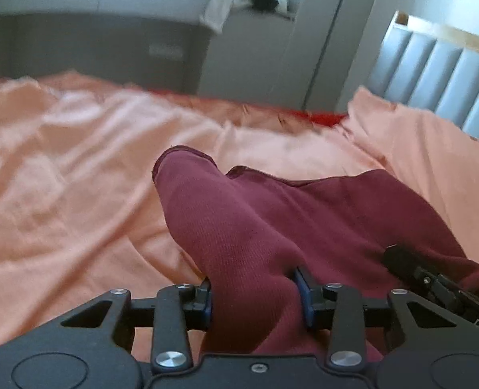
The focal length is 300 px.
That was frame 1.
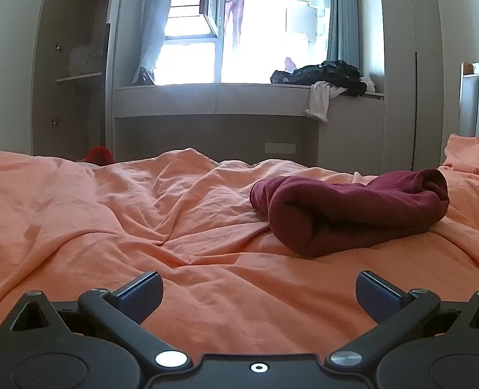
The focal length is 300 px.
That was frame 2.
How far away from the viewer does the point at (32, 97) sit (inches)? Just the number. 60.8
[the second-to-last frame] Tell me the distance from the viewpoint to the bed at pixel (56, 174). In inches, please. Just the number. 14.4
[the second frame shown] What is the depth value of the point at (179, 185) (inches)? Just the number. 25.2
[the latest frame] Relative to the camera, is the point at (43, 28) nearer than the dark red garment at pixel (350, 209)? No.
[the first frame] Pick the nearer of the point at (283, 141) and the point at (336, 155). point at (336, 155)
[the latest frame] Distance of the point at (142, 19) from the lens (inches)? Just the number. 80.3
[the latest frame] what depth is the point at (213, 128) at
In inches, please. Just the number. 90.7
